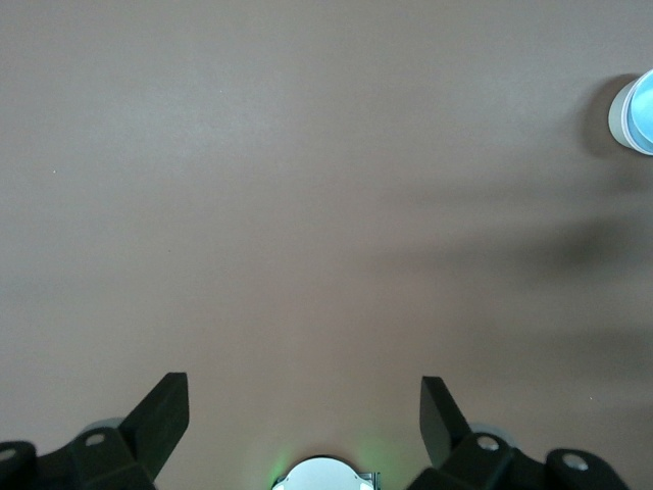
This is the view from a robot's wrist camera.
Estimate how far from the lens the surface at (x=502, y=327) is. about 64.5 centimeters
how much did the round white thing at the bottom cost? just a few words can't tell from the photo
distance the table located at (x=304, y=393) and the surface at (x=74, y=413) about 40.7 centimeters
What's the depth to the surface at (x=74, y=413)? about 68.8 centimeters
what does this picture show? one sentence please a mostly empty greyish surface with a white and light blue cup-like object at the right edge, two black gripper fingers at the bottom, and a rounded white object with a green glow between them.
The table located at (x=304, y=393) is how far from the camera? about 67.5 centimeters
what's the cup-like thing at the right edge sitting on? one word table
